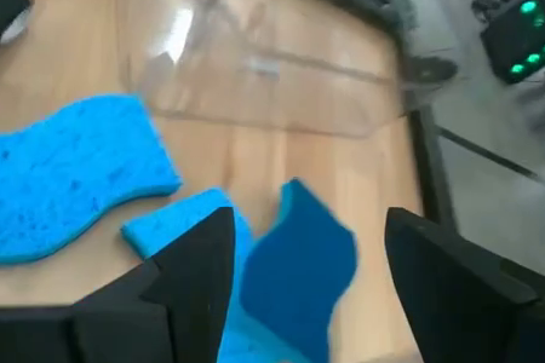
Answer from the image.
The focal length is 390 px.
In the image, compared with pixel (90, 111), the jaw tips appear lower.
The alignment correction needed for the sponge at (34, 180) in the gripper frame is 13.1 centimetres left and 2.2 centimetres down.
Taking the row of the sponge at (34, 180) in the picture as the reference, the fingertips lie below it.
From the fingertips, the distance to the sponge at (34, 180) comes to 15.9 centimetres.
